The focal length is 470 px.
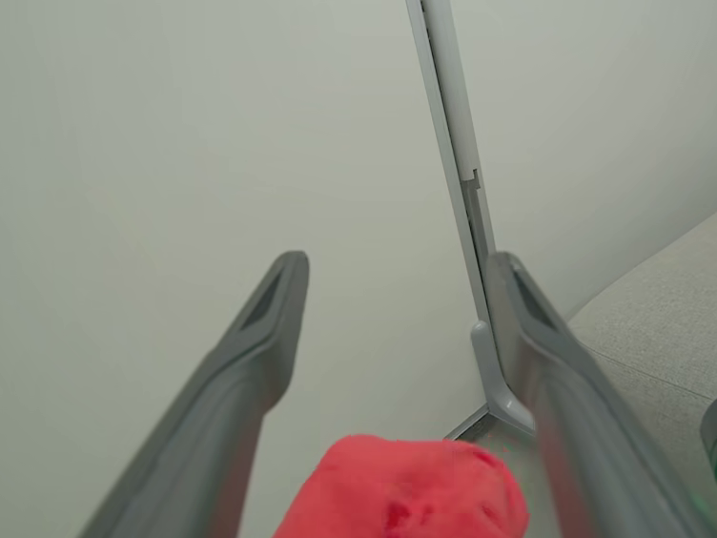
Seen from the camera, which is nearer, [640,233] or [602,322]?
[602,322]

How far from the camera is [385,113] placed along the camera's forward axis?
0.65m

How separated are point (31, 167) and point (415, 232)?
1.570 ft

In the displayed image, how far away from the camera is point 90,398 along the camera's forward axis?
56.6cm

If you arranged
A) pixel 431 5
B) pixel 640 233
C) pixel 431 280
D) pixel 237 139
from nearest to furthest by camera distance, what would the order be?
pixel 237 139 < pixel 431 5 < pixel 431 280 < pixel 640 233

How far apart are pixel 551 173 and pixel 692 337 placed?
46.5cm

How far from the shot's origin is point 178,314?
1.934ft

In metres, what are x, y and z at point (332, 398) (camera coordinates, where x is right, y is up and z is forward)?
(-0.036, -0.191, 0.719)

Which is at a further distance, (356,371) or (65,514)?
(356,371)

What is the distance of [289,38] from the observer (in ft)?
1.88

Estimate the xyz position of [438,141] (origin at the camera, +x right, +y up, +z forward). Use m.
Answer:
(0.125, 0.199, 0.708)

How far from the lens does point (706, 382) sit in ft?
1.36

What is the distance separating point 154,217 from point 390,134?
32.8 centimetres

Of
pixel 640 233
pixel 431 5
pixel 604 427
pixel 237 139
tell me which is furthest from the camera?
pixel 640 233

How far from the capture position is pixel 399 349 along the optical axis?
2.492 ft

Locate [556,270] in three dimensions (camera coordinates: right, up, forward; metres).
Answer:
(0.400, -0.004, 0.909)

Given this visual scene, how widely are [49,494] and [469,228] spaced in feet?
2.15

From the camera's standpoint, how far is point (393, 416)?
0.78 m

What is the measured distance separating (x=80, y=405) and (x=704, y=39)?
141.8 centimetres

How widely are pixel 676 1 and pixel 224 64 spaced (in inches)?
39.64

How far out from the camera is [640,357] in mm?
480

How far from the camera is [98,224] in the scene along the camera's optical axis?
52.9cm

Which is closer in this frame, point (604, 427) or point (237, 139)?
point (604, 427)
